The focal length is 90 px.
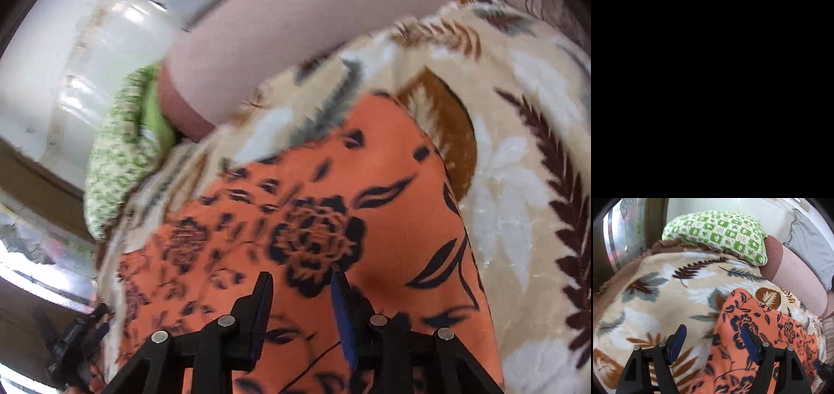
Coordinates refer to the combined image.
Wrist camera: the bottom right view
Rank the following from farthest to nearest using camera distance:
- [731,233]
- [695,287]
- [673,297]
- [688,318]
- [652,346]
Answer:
1. [731,233]
2. [695,287]
3. [673,297]
4. [688,318]
5. [652,346]

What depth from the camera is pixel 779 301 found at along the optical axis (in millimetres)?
304

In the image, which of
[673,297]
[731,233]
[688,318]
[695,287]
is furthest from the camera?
[731,233]

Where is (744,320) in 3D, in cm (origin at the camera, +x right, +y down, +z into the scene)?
(6.4, 3.9, 18.0)

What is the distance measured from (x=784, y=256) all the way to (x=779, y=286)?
0.172m

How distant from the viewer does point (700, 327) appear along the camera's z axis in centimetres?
18.0

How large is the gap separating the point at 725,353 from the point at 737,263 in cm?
31.5

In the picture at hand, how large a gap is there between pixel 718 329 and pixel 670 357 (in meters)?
0.115

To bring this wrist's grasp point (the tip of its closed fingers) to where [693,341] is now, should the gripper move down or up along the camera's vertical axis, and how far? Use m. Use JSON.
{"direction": "down", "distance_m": 0.040}

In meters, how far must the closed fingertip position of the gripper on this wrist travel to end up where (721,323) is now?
0.045

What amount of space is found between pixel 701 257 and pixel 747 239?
18.9 cm

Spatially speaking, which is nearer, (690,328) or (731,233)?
(690,328)

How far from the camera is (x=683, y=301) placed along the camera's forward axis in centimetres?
20.7

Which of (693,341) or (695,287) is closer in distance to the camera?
(693,341)

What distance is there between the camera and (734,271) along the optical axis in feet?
1.027

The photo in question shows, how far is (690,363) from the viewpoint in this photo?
5.18 inches

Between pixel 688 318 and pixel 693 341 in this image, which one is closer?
pixel 693 341

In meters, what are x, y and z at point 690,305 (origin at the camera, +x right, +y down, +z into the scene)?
(-0.052, 0.008, 0.204)

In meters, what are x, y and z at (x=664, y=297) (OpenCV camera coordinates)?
(-0.117, -0.011, 0.203)

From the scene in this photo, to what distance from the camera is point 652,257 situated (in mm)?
229

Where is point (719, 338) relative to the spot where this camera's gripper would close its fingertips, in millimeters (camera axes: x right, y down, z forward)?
(11, 30, 27)

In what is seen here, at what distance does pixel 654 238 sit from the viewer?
55.6 centimetres

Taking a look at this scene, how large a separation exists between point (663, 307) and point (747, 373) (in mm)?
219

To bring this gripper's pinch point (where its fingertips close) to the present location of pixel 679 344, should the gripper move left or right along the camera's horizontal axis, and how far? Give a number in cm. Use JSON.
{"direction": "left", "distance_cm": 3.4}

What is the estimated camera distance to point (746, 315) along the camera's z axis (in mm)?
188

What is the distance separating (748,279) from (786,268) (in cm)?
26.5

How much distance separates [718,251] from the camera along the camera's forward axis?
1.016 ft
